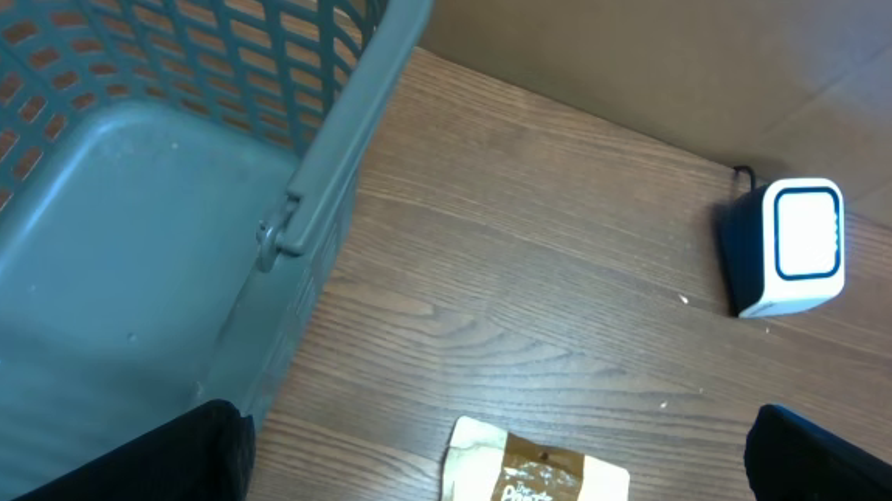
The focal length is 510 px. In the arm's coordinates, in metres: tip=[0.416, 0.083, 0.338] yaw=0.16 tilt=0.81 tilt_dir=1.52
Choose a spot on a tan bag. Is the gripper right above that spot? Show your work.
Tan bag: pixel (518, 486)
Spot straight below the gripper: (396, 425)
Offset right in the image ≈ 0.101 m
Offset up in the image ≈ -0.047 m
Image right, in the arm's axes = (cos(yaw), sin(yaw)) = (cos(0.16), sin(0.16)) = (0.987, 0.159)
Image up, in the arm's axes = (-sin(yaw), cos(yaw)) = (-0.159, 0.987)
Move = offset right * image right + offset up * image up = 0.101 * (0.987, 0.159) + (-0.047) * (-0.159, 0.987) = (0.107, -0.030) m
New position = tip + move = (0.416, 0.083) + (0.107, -0.030) = (0.523, 0.053) m
Length of the move = sqrt(0.107^2 + (-0.030)^2) = 0.111 m
Lined up (within 0.02 m)? 0.111 >= 0.02, so no
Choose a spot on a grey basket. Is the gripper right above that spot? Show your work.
Grey basket: pixel (191, 87)
Spot straight below the gripper: (396, 425)
Offset right in the image ≈ -0.179 m
Offset up in the image ≈ 0.250 m
Image right, in the arm's axes = (cos(yaw), sin(yaw)) = (cos(0.16), sin(0.16)) = (0.987, 0.159)
Image up, in the arm's axes = (-sin(yaw), cos(yaw)) = (-0.159, 0.987)
Move = offset right * image right + offset up * image up = -0.179 * (0.987, 0.159) + 0.250 * (-0.159, 0.987) = (-0.216, 0.218) m
New position = tip + move = (0.416, 0.083) + (-0.216, 0.218) = (0.200, 0.301) m
Length of the move = sqrt((-0.216)^2 + 0.218^2) = 0.307 m
Lined up (within 0.02 m)? 0.307 >= 0.02, so no
